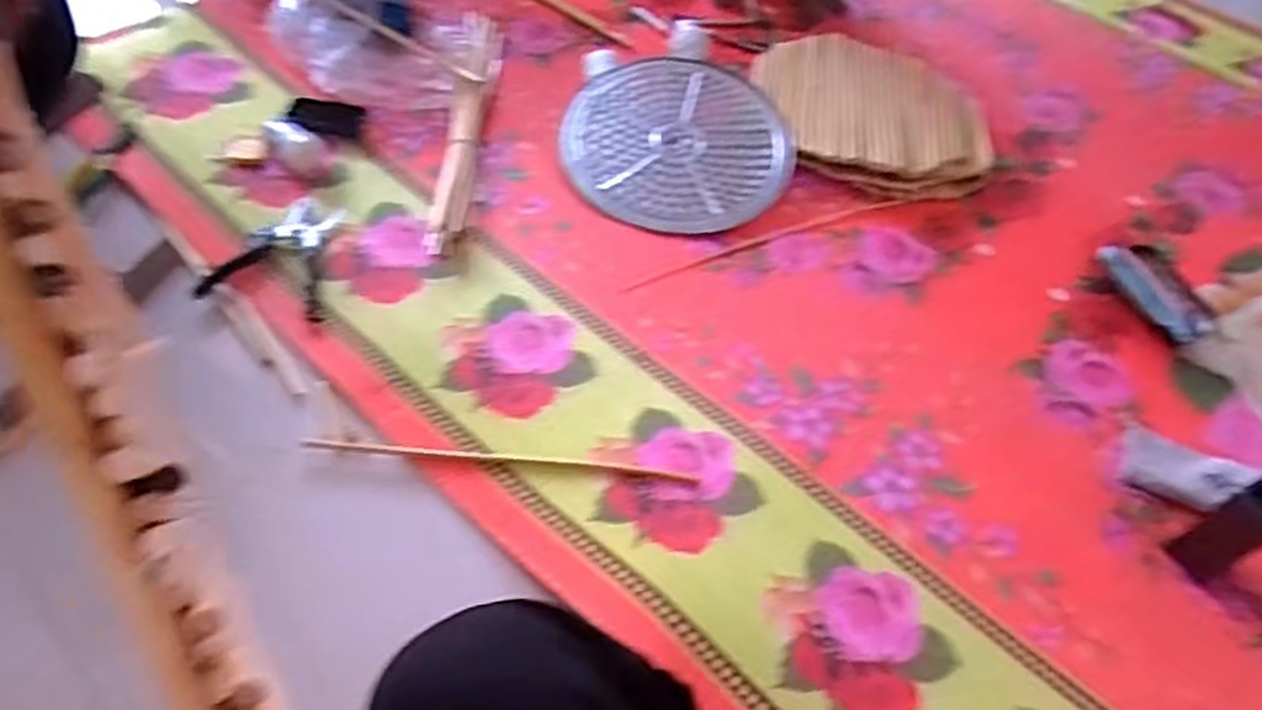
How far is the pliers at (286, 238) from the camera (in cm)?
100.3
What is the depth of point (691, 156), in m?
1.187
